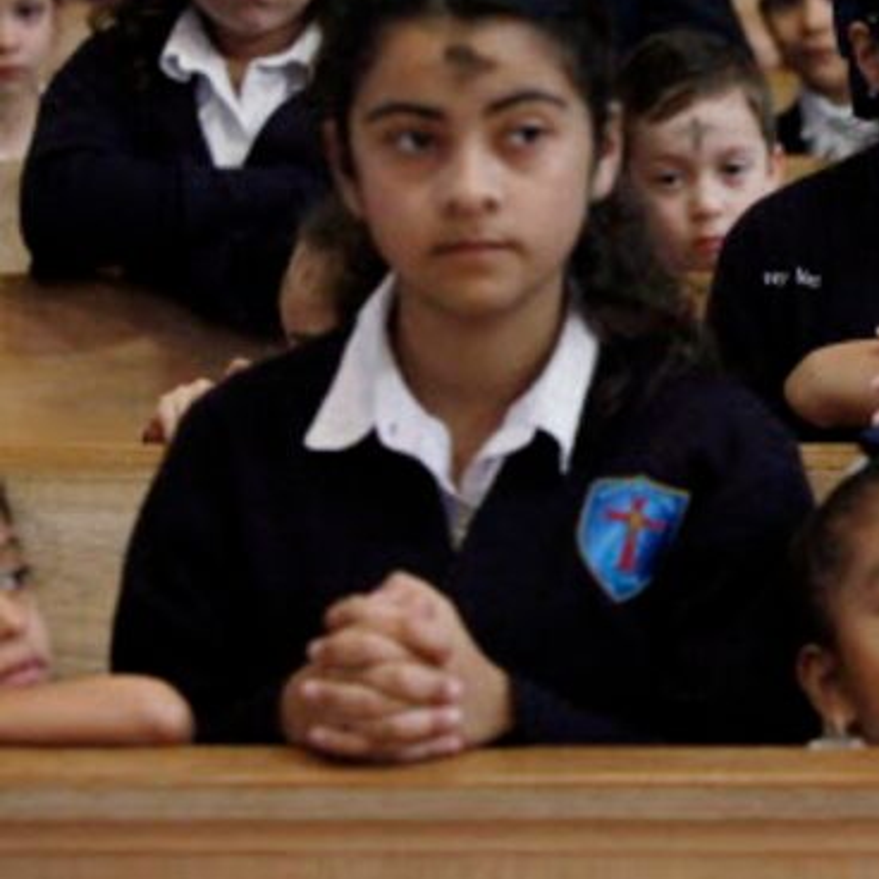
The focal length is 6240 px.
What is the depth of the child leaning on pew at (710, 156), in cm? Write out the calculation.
Endpoints: (658, 36), (709, 277)
Real span ≈ 36.0 cm
Span in the image = √((709 − 658)² + (277 − 36)²) = 246 px
Depth = focal length × real span ÷ span in the image = 6240 × 36.0 ÷ 246 = 913.2 cm
